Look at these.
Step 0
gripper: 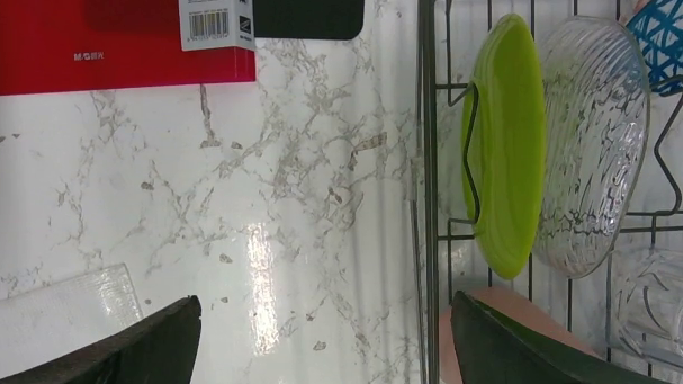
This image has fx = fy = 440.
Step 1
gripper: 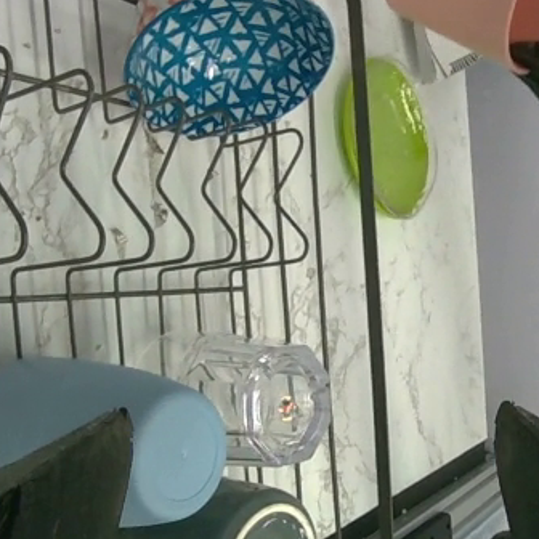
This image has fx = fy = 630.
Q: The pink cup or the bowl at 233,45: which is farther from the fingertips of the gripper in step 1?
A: the pink cup
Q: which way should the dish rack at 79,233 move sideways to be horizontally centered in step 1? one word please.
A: right
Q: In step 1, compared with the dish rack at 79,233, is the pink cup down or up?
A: up
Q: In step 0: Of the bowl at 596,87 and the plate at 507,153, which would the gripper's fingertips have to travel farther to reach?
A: the bowl
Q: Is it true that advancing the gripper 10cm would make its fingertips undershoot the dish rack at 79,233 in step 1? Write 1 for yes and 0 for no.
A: 1
